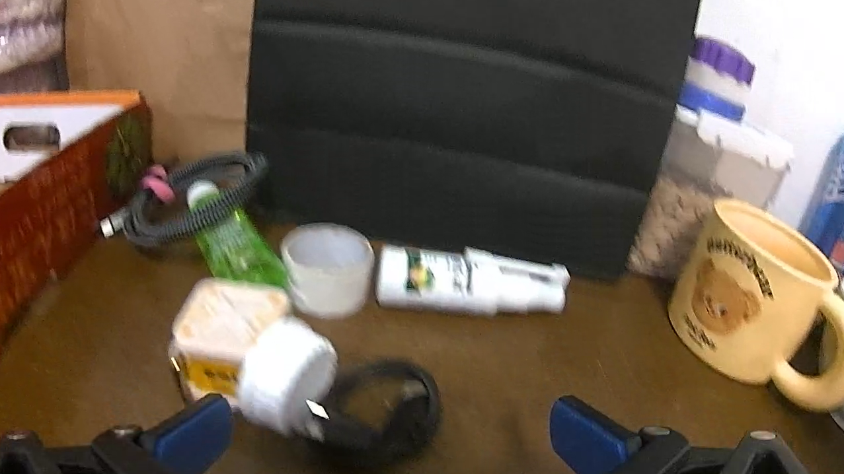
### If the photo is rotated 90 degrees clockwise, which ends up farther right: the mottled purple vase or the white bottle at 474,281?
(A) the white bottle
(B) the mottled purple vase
(B)

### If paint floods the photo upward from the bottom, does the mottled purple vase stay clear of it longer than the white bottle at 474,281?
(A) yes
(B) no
(A)

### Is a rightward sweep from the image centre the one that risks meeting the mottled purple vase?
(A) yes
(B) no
(B)

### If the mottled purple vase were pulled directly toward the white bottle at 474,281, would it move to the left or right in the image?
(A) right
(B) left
(A)

